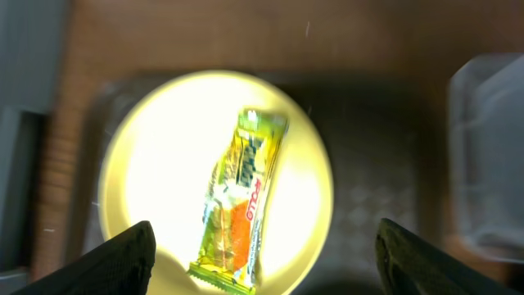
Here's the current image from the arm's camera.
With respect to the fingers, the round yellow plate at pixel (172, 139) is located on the left.
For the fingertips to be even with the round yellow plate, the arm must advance 0.138 m.
